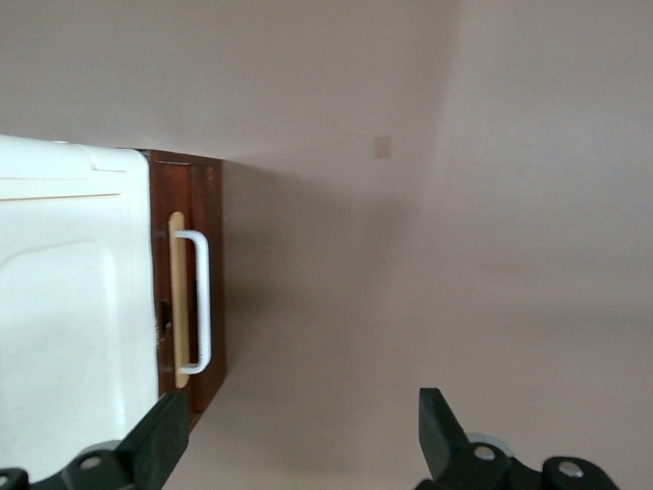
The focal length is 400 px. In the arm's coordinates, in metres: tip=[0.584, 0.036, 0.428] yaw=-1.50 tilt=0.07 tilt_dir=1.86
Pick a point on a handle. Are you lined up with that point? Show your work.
Handle: pixel (199, 300)
Spot straight below the gripper: (338, 233)
Offset right in the image ≈ -0.151 m
Offset up in the image ≈ -0.053 m
Image right, in the arm's axes = (cos(yaw), sin(yaw)) = (cos(-1.50), sin(-1.50)) = (0.071, -0.997)
Image up, in the arm's axes = (-sin(yaw), cos(yaw)) = (0.997, 0.071)
Move = offset right * image right + offset up * image up = -0.151 * (0.071, -0.997) + (-0.053) * (0.997, 0.071) = (-0.064, 0.147) m
Goal = tip + move = (0.584, 0.036) + (-0.064, 0.147) = (0.520, 0.183) m
Length of the move = sqrt((-0.064)^2 + 0.147^2) = 0.160 m
Lined up (within 0.02 m)? 0.160 >= 0.02, so no
